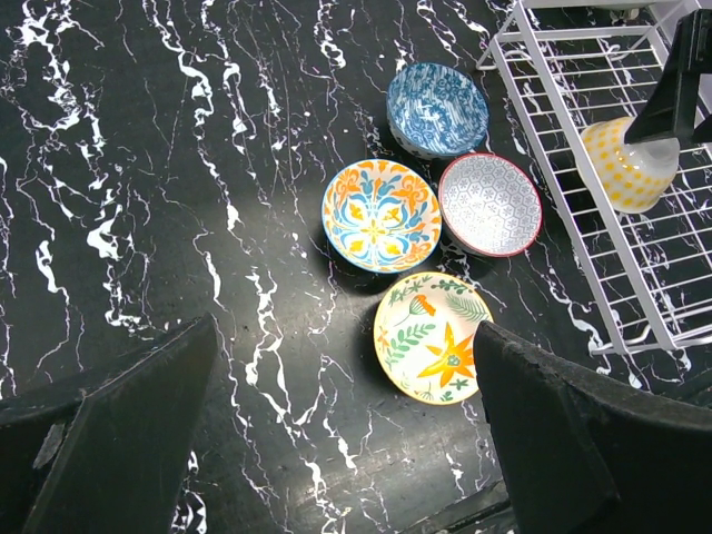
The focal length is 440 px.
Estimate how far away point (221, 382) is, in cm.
40.6
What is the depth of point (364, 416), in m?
0.42
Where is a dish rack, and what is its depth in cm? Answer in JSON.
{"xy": [570, 78], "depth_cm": 60.5}
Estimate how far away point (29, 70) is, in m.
0.45
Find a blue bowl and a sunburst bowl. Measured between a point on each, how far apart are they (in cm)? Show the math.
Blue bowl: at (438, 114), depth: about 52.5 cm
Sunburst bowl: at (382, 221), depth: about 47.6 cm
Gap across the image: about 15.4 cm
Depth gap = 52.5 - 47.6 = 4.9 cm
Distance = sqrt(gap across the image^2 + depth gap^2) = sqrt(15.4^2 + 4.9^2) = 16.2 cm
